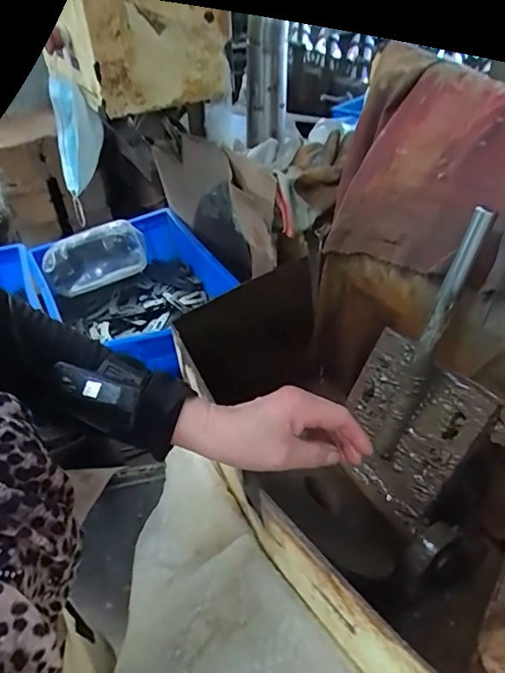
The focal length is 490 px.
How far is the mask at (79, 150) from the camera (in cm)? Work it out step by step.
Endpoints: (56, 72), (82, 228)
True size: about 23.9 cm
Size in pixels = sqrt((82 - 56)^2 + (228 - 72)^2) = 158 px
Distance from the camera = focal length * true size / size in pixels = 490 * 23.9 / 158 = 74.1 cm
